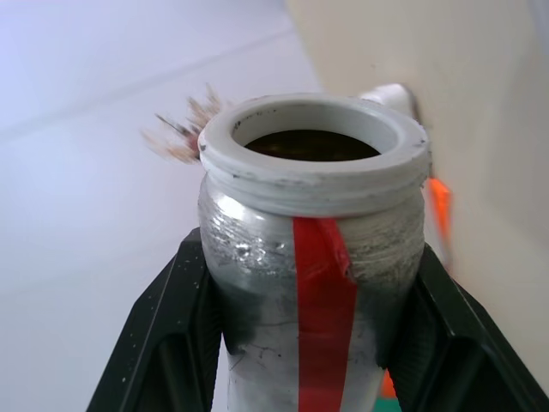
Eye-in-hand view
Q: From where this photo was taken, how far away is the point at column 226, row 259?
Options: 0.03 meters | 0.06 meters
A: 0.06 meters
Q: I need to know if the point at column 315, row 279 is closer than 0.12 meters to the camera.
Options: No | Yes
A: Yes
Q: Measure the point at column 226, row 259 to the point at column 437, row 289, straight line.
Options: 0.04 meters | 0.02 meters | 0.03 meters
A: 0.04 meters
